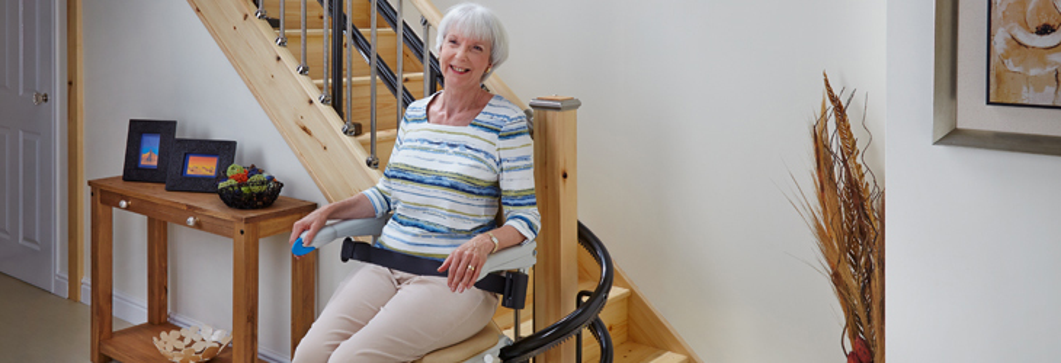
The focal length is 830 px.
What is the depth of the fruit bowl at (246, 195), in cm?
253.9
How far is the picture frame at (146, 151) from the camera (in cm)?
299.8
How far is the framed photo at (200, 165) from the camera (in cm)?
282.3
